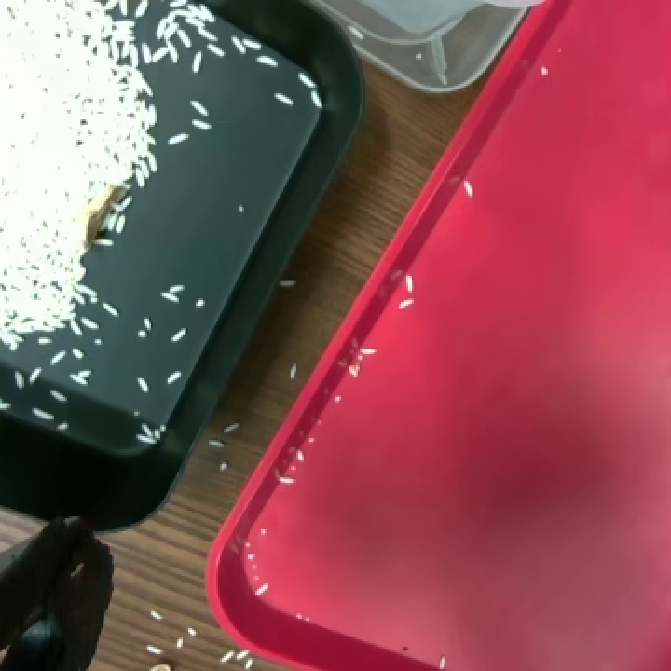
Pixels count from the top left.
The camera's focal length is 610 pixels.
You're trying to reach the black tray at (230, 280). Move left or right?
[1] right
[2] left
2
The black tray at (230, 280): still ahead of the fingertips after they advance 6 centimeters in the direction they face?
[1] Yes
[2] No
1
